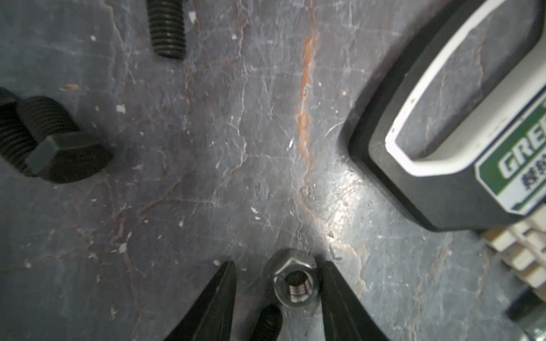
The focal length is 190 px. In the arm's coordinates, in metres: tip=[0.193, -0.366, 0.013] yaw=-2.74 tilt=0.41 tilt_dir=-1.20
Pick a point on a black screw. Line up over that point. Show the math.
Black screw: at (266, 321)
Spot straight below the gripper: (275, 274)
Gap right in the picture: about -0.005 m
Gap up in the picture: about -0.019 m
Picture right, in the arm's axes = (cos(yaw), sin(yaw)) = (cos(-2.74), sin(-2.74)) = (-0.920, -0.391)
Picture up, in the arm's axes = (-sin(yaw), cos(yaw)) = (0.391, -0.920)
Move = gap right * picture right + gap up * picture up = -0.005 * (-0.920, -0.391) + (-0.019) * (0.391, -0.920) = (-0.003, 0.019) m
Target = tip + move = (0.193, -0.366) + (-0.003, 0.019) = (0.190, -0.347) m
Length of the move = sqrt((-0.003)^2 + 0.019^2) = 0.019 m
Already lined up (within 0.02 m)? 0.019 < 0.02, so yes
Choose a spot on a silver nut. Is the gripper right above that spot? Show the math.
Silver nut: at (296, 284)
Spot straight below the gripper: (275, 274)
Gap right in the picture: about 0.010 m
Gap up in the picture: about -0.004 m
Picture right, in the arm's axes = (cos(yaw), sin(yaw)) = (cos(-2.74), sin(-2.74)) = (-0.920, -0.391)
Picture up, in the arm's axes = (-sin(yaw), cos(yaw)) = (0.391, -0.920)
Move = gap right * picture right + gap up * picture up = 0.010 * (-0.920, -0.391) + (-0.004) * (0.391, -0.920) = (-0.011, 0.000) m
Target = tip + move = (0.193, -0.366) + (-0.011, 0.000) = (0.182, -0.366) m
Length of the move = sqrt((-0.011)^2 + 0.000^2) = 0.011 m
Lined up (within 0.02 m)? 0.011 < 0.02, so yes
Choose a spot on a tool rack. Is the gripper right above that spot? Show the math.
Tool rack: at (455, 196)
Spot straight below the gripper: (275, 274)
Gap right in the picture: about 0.076 m
Gap up in the picture: about 0.038 m
Picture right, in the arm's axes = (cos(yaw), sin(yaw)) = (cos(-2.74), sin(-2.74)) = (-0.920, -0.391)
Picture up, in the arm's axes = (-sin(yaw), cos(yaw)) = (0.391, -0.920)
Move = gap right * picture right + gap up * picture up = 0.076 * (-0.920, -0.391) + 0.038 * (0.391, -0.920) = (-0.055, -0.065) m
Target = tip + move = (0.193, -0.366) + (-0.055, -0.065) = (0.138, -0.431) m
Length of the move = sqrt((-0.055)^2 + (-0.065)^2) = 0.085 m
Lined up (within 0.02 m)? 0.085 >= 0.02, so no
